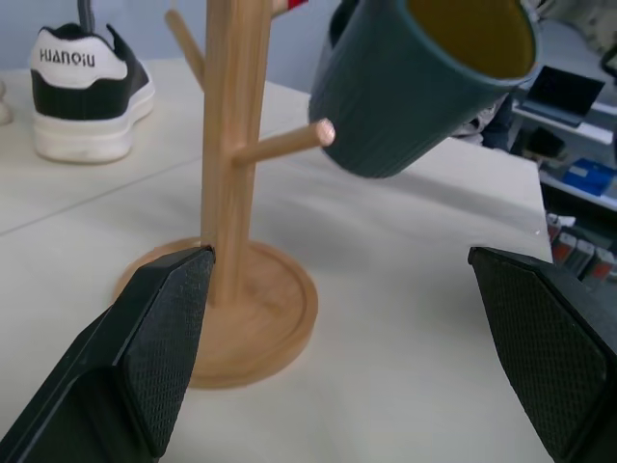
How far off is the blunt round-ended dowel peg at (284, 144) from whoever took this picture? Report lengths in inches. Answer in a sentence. It's 5.9 inches away.
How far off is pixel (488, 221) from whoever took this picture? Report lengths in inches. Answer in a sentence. It's 16.9 inches away.
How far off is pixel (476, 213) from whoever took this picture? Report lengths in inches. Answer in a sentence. It's 17.3 inches away.
